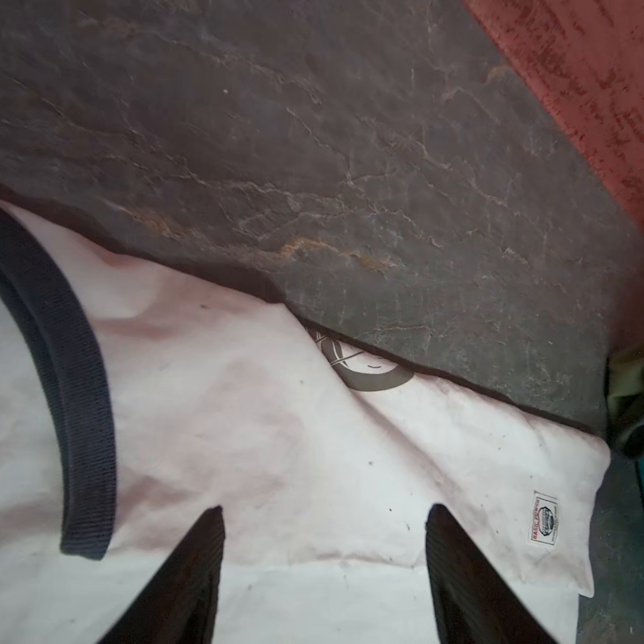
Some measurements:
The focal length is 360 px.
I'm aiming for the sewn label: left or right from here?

right

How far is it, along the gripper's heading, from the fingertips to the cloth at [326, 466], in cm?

roughly 10.2 cm

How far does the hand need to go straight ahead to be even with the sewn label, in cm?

roughly 16.7 cm

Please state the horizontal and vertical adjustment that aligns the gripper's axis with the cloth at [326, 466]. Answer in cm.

right 0.3 cm, then down 9.0 cm

